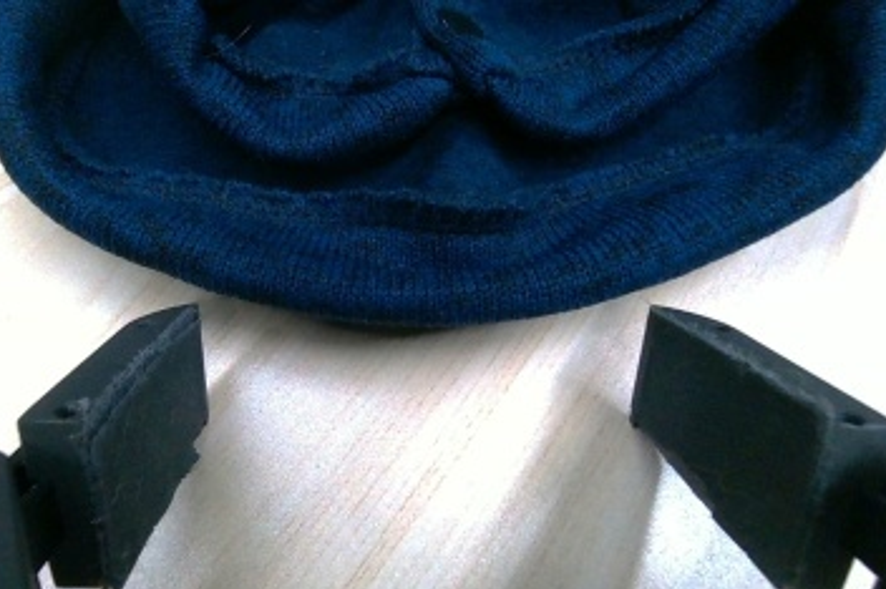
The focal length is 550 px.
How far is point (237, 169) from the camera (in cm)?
11.8
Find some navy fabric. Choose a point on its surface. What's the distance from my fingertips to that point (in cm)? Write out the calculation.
Where the fingertips would meet: at (419, 338), depth ≈ 11.4 cm
Navy fabric: at (414, 162), depth ≈ 11.5 cm
Forward = object depth - fingertip depth = 11.5 - 11.4 = 0.1 cm
Right of the fingertips ≈ -0.1 cm
Down from the fingertips ≈ -3.7 cm
Straight-line distance = √(forward² + right² + down²) = √(0.1² + (-0.1)² + (-3.7)²) = 3.7 cm
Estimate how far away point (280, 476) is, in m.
0.10
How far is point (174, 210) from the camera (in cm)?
10.7
